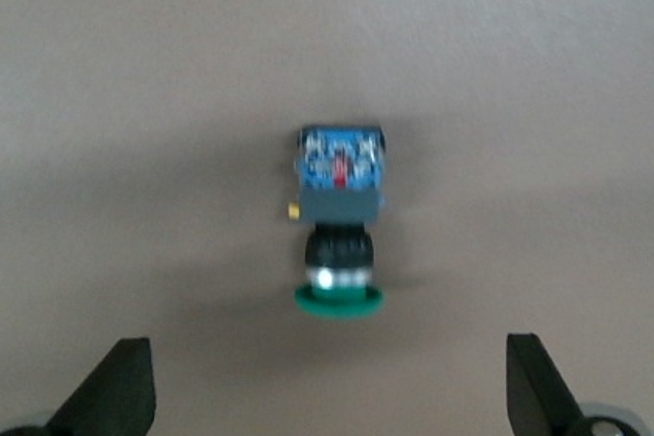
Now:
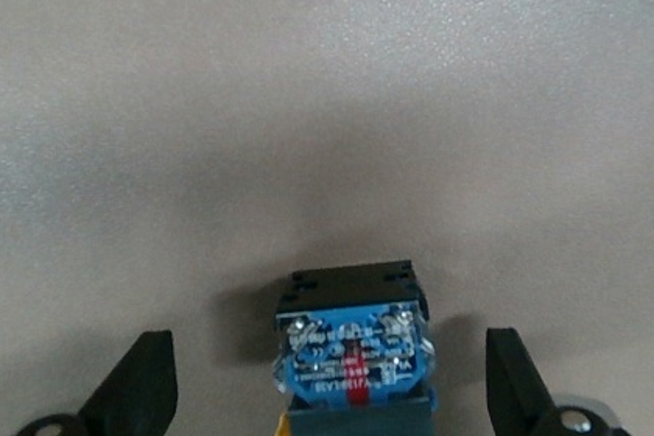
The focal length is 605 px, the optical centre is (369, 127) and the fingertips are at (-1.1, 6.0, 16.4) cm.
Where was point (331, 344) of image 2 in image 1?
[328, 151]
